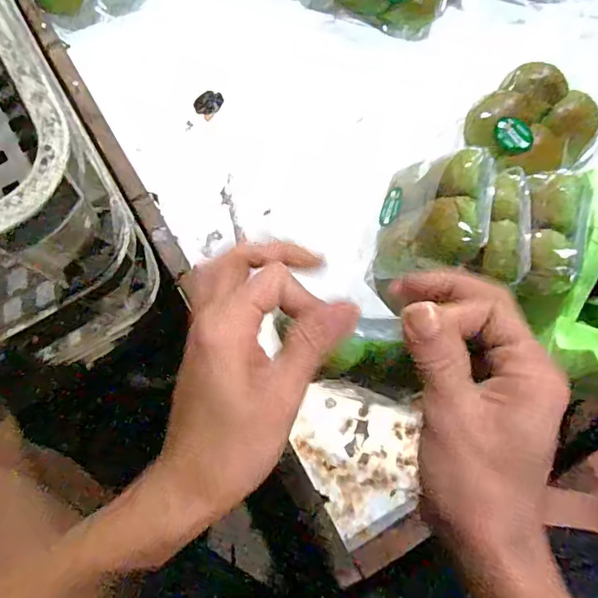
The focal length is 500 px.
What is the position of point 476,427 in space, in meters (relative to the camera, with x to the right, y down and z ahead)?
(0.074, 0.053, 0.238)

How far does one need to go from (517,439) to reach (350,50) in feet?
1.496

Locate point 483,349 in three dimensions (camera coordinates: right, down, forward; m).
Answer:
(0.084, 0.022, 0.255)

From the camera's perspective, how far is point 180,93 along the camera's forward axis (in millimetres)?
512

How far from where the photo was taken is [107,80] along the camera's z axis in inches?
19.88

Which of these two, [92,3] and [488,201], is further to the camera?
[92,3]

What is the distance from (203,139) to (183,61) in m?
0.101

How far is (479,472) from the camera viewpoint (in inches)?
9.32

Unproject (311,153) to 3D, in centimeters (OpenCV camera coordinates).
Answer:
(1.1, -15.2, 51.2)

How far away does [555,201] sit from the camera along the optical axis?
0.425 meters

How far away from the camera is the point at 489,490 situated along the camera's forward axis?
0.239m

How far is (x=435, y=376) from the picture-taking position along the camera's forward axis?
242mm

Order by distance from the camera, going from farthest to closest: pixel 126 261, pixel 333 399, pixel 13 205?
pixel 333 399, pixel 126 261, pixel 13 205

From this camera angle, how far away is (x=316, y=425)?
1.563 ft

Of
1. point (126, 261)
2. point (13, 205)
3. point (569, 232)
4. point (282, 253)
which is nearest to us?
point (13, 205)

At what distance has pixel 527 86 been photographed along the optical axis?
1.742 ft

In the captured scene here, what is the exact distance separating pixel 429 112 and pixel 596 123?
0.161m

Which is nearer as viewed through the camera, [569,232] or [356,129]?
[569,232]

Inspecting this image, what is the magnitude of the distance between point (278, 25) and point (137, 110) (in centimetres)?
18.8

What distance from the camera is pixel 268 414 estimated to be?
238 millimetres

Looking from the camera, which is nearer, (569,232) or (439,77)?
(569,232)

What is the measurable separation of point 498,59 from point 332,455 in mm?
455

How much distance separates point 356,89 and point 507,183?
0.197 meters
